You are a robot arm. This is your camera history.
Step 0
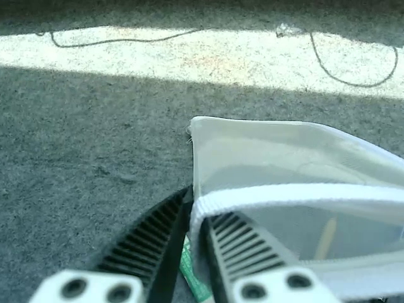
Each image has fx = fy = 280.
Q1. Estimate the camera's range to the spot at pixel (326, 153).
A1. Roughly 269 mm.

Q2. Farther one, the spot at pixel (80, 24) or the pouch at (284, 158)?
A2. Probably the spot at pixel (80, 24).

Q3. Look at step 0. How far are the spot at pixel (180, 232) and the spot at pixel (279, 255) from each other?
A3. I'd say 42 mm.

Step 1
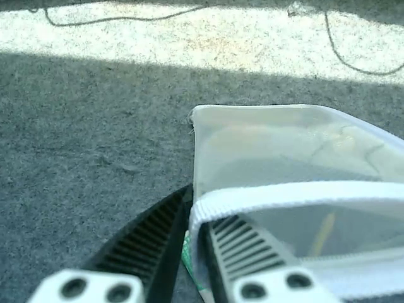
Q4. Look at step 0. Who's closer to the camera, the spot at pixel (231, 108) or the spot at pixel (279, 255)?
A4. The spot at pixel (279, 255) is closer.

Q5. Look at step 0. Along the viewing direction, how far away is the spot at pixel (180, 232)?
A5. 113 mm or so.

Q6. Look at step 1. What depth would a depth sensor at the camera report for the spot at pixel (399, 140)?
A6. 274 mm, roughly.

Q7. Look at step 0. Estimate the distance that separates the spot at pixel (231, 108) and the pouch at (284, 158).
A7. ~83 mm

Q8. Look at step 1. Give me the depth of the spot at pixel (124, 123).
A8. I'd estimate 288 mm.

